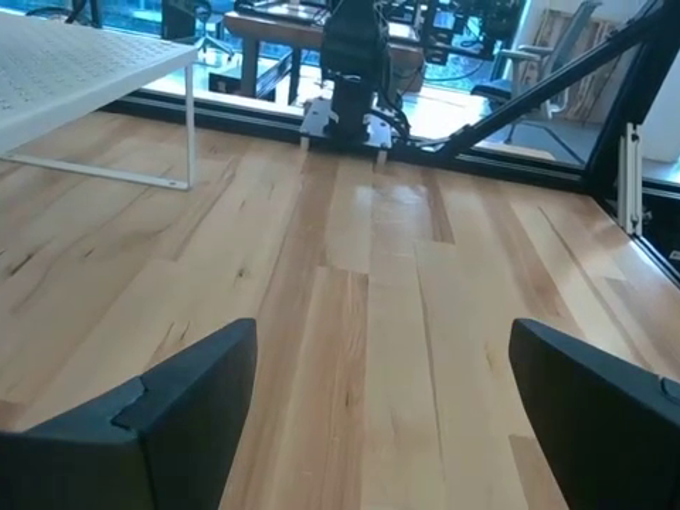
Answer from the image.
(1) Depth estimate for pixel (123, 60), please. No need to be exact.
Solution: Its depth is about 33 cm.
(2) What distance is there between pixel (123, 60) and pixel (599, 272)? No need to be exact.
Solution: Best guess: 47 cm.
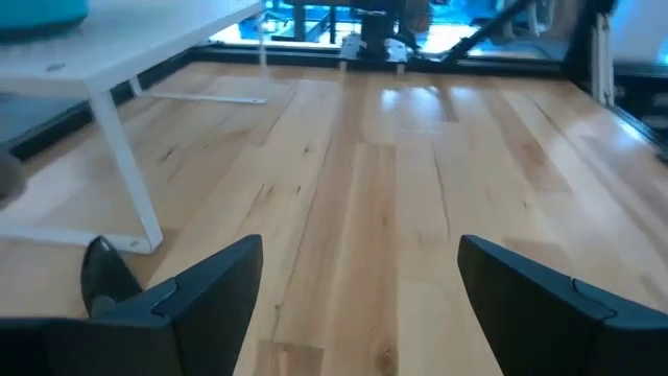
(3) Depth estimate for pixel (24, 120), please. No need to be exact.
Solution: Its depth is about 41 cm.
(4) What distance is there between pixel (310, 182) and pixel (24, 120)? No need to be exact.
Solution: Best guess: 37 cm.
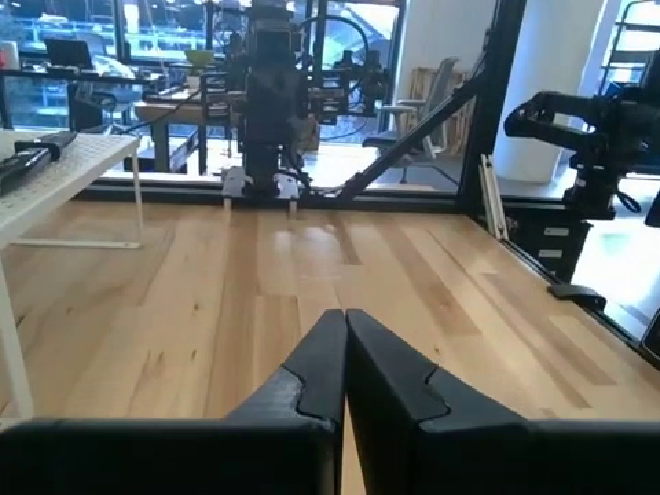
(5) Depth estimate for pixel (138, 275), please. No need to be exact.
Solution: Its depth is about 49 cm.
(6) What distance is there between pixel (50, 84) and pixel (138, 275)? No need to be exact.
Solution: Best guess: 400 cm.
